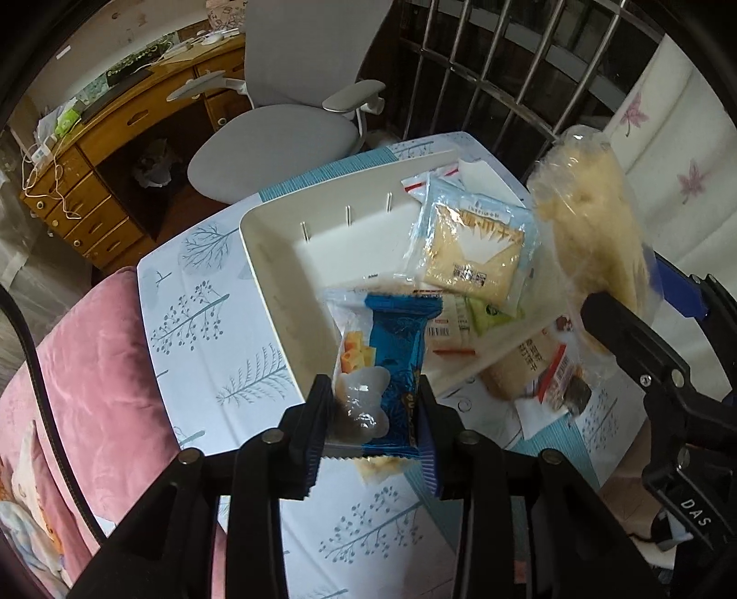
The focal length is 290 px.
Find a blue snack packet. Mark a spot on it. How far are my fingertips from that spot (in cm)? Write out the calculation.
Where the fingertips would meet: pixel (366, 386), depth ~ 13.1 cm
Blue snack packet: pixel (382, 329), depth ~ 11.2 cm
Ahead = object depth - fingertip depth = 11.2 - 13.1 = -1.9 cm
Right of the fingertips ~ 0.6 cm
Down from the fingertips ~ -2.8 cm
Total distance = sqrt(ahead**2 + right**2 + down**2) = sqrt((-1.9)**2 + 0.6**2 + (-2.8)**2) = 3.4 cm
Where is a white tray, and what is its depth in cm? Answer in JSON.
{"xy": [293, 269], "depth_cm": 34.1}
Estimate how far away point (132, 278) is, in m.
0.49
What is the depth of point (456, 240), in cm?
30.1
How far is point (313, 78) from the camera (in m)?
0.61
